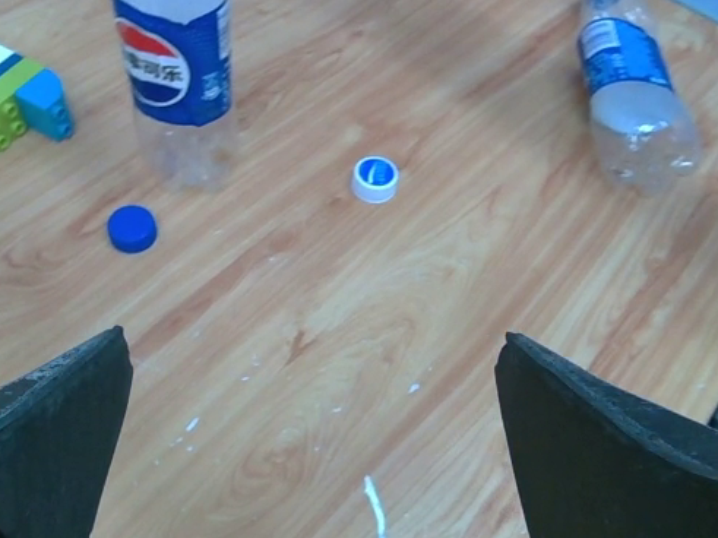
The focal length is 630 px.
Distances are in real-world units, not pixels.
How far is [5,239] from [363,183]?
0.232 meters

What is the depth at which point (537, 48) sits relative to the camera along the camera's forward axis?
54.8 cm

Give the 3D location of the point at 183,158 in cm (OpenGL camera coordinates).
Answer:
(-10.9, 6.9, -38.7)

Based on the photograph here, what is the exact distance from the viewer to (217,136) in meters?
0.380

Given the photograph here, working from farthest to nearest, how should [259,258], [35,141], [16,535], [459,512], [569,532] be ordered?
[35,141] > [259,258] > [459,512] > [569,532] > [16,535]

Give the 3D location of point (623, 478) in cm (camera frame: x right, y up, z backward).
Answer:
(3.8, -3.0, -9.2)

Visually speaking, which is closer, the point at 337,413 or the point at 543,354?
the point at 543,354

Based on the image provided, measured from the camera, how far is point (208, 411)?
0.341 m

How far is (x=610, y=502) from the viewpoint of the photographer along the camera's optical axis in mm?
96

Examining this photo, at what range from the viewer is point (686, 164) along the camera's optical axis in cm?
43.6

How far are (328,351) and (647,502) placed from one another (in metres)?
0.290

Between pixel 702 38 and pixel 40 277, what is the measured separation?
0.584 m

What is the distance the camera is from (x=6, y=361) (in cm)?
34.1

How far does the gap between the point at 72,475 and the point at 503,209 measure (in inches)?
14.82

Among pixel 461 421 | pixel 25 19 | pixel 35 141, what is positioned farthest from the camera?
pixel 25 19

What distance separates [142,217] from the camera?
390 millimetres

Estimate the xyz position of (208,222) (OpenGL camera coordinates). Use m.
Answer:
(-0.099, 0.030, -0.409)

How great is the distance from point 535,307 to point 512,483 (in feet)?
0.372

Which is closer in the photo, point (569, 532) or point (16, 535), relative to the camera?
point (16, 535)

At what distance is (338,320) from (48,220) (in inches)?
7.78

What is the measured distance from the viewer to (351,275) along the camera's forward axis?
0.401 m

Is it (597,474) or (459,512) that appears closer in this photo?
(597,474)

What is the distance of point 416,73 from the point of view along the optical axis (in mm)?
513
